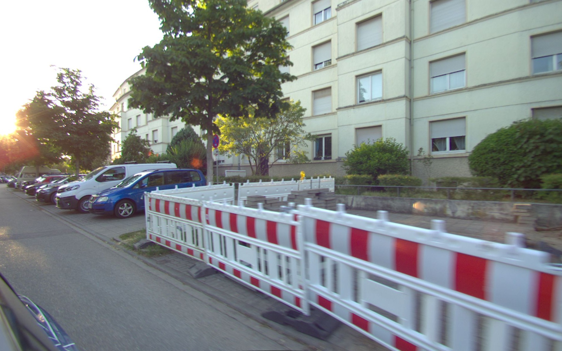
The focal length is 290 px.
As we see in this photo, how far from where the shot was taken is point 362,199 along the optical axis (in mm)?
9881

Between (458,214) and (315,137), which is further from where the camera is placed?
(315,137)

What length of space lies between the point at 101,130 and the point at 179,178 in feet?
30.2

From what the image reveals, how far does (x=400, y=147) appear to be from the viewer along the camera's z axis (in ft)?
45.4

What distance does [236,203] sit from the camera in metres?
7.30

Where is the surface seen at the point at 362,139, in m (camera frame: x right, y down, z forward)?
(4.92, -1.97, 16.77)

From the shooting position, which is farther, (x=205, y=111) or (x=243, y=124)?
(x=243, y=124)

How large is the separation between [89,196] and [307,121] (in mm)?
13971

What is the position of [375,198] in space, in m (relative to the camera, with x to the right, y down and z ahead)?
(3.24, 0.76, 9.57)

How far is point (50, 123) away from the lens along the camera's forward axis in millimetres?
15875

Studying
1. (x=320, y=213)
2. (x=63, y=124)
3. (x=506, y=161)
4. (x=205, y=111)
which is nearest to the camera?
(x=320, y=213)

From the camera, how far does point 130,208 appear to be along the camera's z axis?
1003 centimetres

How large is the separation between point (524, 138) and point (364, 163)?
5684 millimetres

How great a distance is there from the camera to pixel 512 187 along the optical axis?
292 inches

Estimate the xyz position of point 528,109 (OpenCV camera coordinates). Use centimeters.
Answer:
(1048, -261, 1215)

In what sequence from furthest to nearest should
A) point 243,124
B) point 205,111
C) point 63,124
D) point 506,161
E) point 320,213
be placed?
point 63,124
point 243,124
point 506,161
point 205,111
point 320,213

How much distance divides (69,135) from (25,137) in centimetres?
1914

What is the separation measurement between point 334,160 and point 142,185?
11990 mm

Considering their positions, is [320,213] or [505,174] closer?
[320,213]

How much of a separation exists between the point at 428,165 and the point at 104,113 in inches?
782

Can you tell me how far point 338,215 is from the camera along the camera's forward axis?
23.9 feet

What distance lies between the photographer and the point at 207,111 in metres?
7.81

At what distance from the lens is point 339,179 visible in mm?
10826
